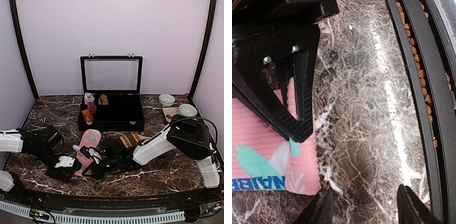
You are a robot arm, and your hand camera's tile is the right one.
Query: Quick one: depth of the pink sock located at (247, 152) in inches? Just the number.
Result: 4.8
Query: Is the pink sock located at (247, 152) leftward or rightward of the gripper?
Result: left
